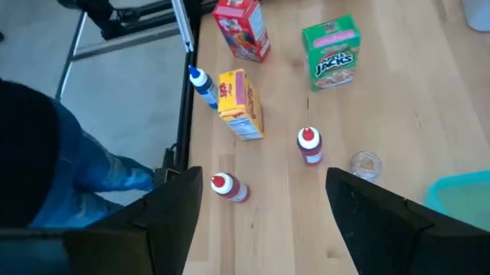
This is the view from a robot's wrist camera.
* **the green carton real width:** 8 cm
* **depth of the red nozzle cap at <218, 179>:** 34 cm
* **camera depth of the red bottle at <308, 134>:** 32 cm
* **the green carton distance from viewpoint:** 34 cm
